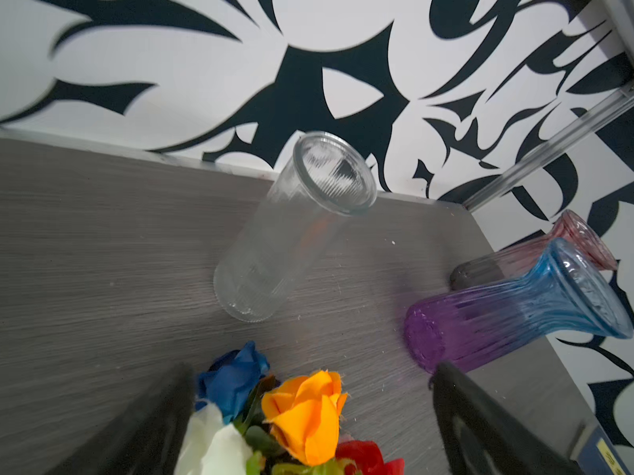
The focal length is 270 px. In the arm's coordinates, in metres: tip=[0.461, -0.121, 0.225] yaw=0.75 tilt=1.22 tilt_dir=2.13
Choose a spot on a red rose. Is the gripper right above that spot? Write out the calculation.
Red rose: pixel (359, 451)
Where the gripper would land: (228, 420)
Gap right in the image ≈ 0.119 m
Gap up in the image ≈ -0.012 m
Image right, in the arm's axes = (cos(yaw), sin(yaw)) = (cos(0.75), sin(0.75)) = (0.732, 0.682)
Image up, in the arm's axes = (-sin(yaw), cos(yaw)) = (-0.682, 0.732)
Move = gap right × image right + gap up × image up = 0.119 × (0.732, 0.682) + (-0.012) × (-0.682, 0.732) = (0.095, 0.072) m
Target = tip + move = (0.461, -0.121) + (0.095, 0.072) = (0.556, -0.049) m
Length of the move = √(0.095² + 0.072²) = 0.119 m
Lined up (within 0.02 m)? 0.119 ≥ 0.02, so no
